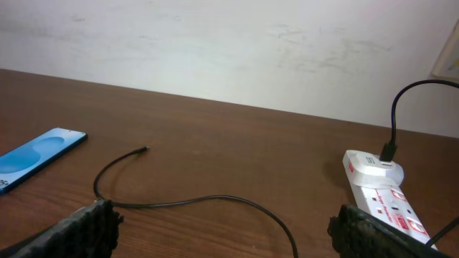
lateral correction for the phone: left
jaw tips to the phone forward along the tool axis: 234 millimeters
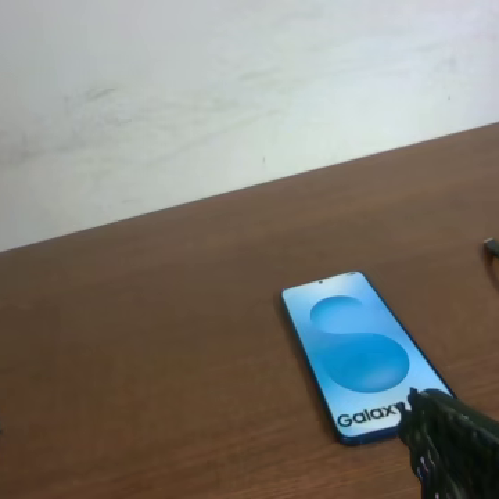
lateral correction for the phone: right
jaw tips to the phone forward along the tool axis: 173 millimeters
